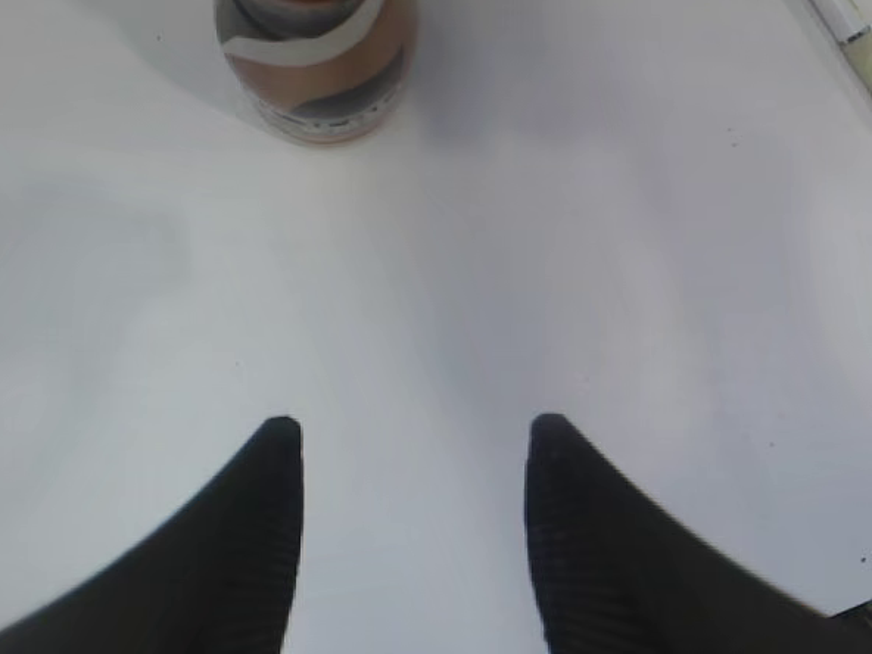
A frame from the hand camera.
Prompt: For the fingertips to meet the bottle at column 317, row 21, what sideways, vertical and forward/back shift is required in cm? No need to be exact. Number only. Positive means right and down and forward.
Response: [-2, -7, 8]

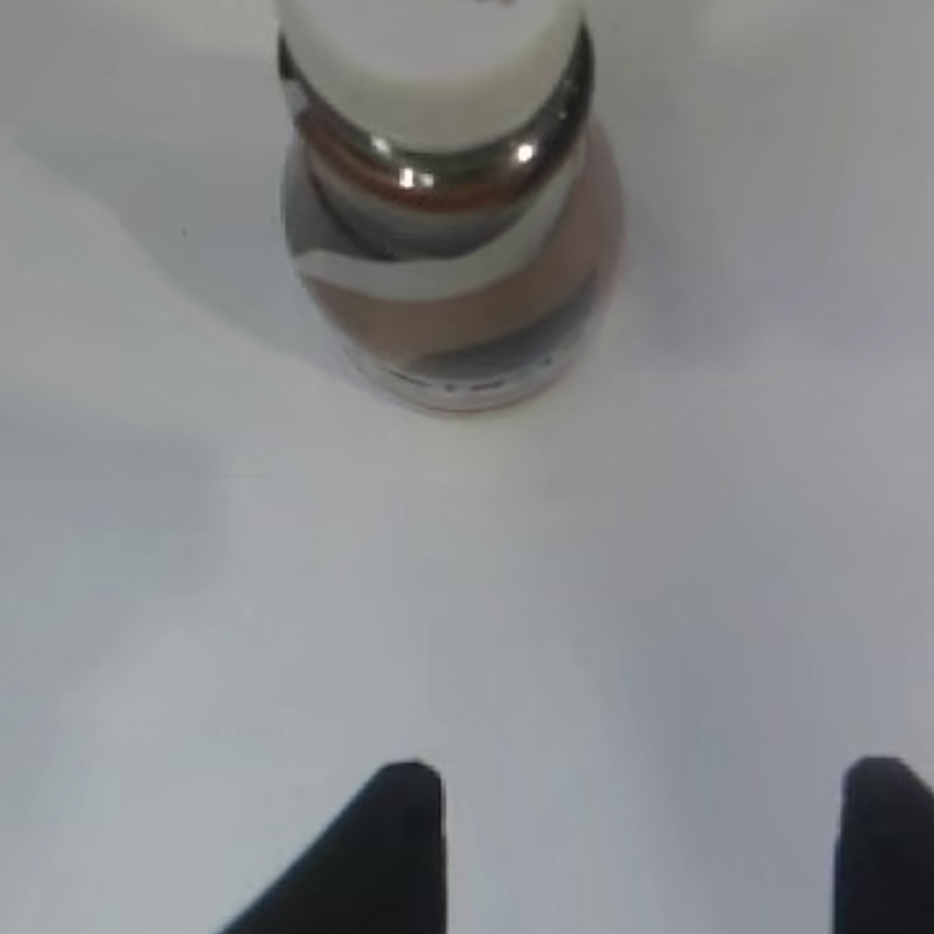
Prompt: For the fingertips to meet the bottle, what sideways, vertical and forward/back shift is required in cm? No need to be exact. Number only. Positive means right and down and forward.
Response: [-2, -5, 6]

